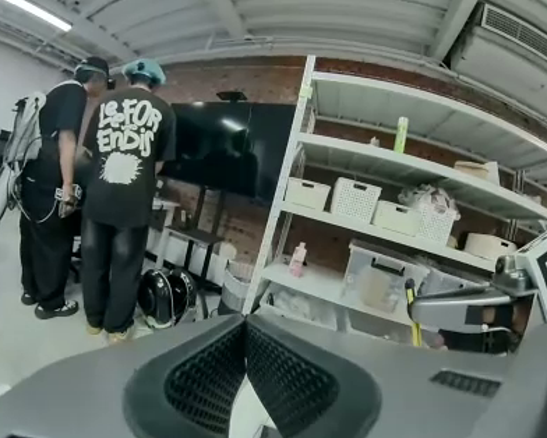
Camera distance of point (381, 207) in m?
=> 1.157
Please tell me the depth of point (304, 52) as seen from the camera. Answer in m.
=> 1.777
Which one is deeper in the image, point (286, 409) or point (63, 290)?
=> point (63, 290)
Point (336, 42) vs point (398, 212): how much deeper into the scene is the first in m?
=> 0.511
Has point (62, 310) got more than 0.4 metres of space between it and the camera? True or false?
=> true
Give the 3D distance separating point (286, 409) and point (381, 207). Answer in m.
=> 1.251
